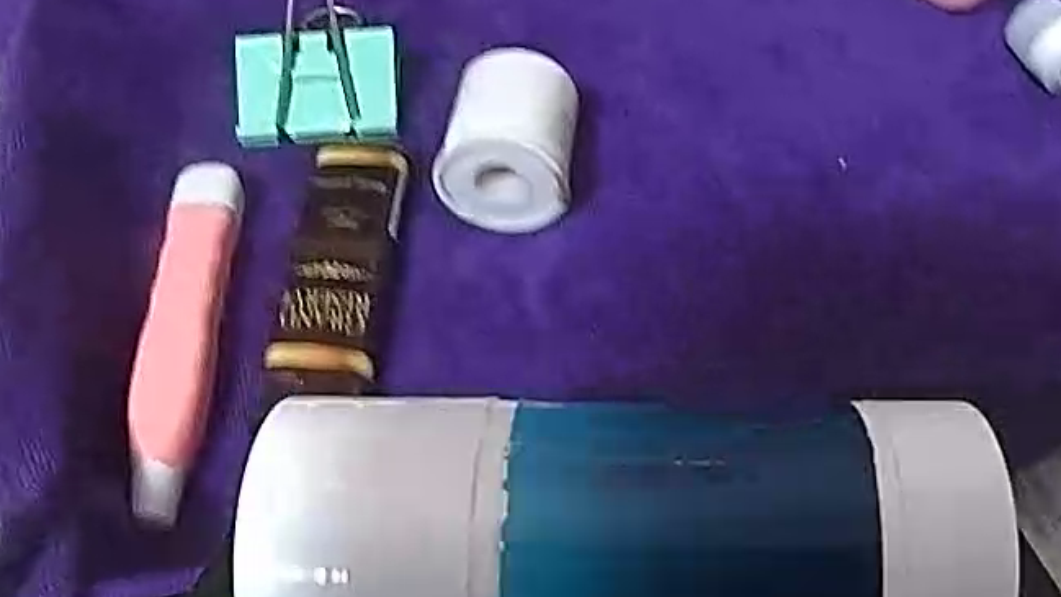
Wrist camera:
Q1. Which side border of the image, right or left, has more space between it and the purple towel at (774, 216)?
[A] right
[B] left
A1. [B]

Q2. Which way should the green binder clip slide to reach the nearer side edge of the photo, left or right?
[A] left
[B] right
A2. [A]

Q3. As a diptych made by cutting this image in two, which panel omits the green binder clip, right or left?
[A] left
[B] right
A3. [B]

